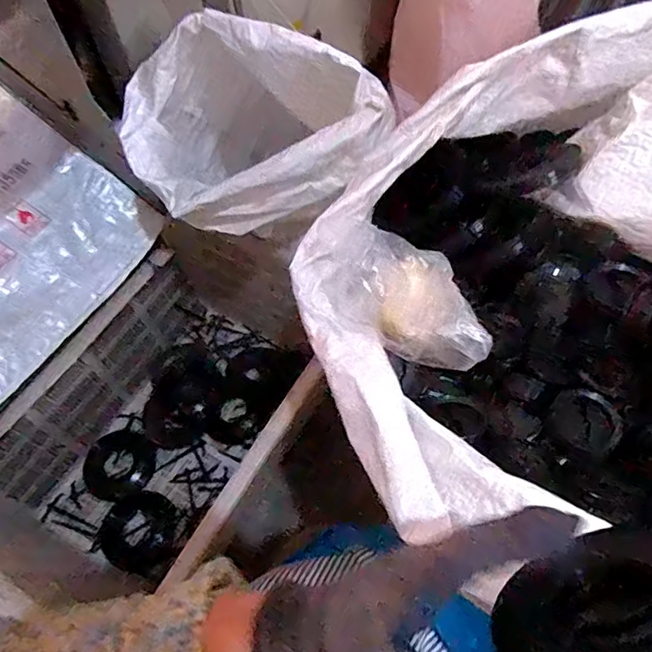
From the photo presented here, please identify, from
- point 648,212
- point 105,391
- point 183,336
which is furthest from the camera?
point 183,336

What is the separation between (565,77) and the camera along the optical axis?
1.949ft

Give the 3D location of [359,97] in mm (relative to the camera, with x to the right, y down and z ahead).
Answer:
(44, -300, 688)

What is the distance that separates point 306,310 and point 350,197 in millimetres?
135

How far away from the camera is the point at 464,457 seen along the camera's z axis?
460mm

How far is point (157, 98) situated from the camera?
77.1 centimetres

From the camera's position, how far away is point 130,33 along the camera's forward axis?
2.701 ft

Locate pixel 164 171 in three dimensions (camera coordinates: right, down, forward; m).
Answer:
(-0.249, -0.238, 0.811)

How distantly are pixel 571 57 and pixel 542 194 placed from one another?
14.9 centimetres

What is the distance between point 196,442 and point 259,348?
8.71 inches

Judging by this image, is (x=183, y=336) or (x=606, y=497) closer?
(x=606, y=497)

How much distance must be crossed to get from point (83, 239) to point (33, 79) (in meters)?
0.280

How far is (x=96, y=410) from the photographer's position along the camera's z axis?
97.2cm

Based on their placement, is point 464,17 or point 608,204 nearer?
point 608,204

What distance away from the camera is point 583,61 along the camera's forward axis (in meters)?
0.575

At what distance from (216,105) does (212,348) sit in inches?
18.36

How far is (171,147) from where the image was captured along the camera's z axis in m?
0.822

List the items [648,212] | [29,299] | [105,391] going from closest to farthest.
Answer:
1. [648,212]
2. [29,299]
3. [105,391]

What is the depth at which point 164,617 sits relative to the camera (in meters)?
0.339

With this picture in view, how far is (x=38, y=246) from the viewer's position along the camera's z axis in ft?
2.880

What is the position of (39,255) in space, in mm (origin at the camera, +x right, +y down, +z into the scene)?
(-471, -116, 873)

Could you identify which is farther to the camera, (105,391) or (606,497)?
(105,391)

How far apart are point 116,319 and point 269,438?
1.295ft
